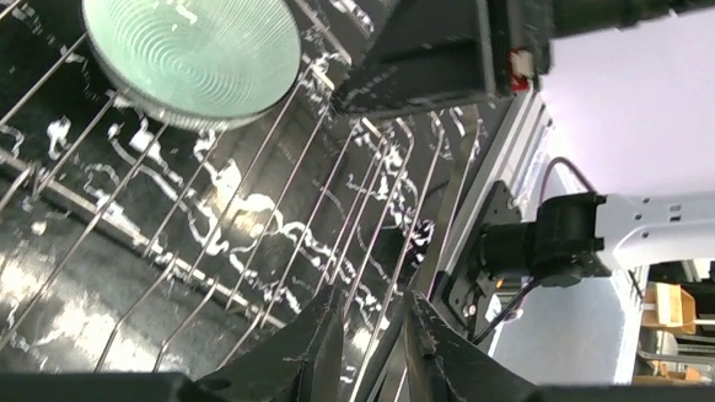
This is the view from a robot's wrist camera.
The bowl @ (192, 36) lies roughly 0.23 metres from the fingertips.
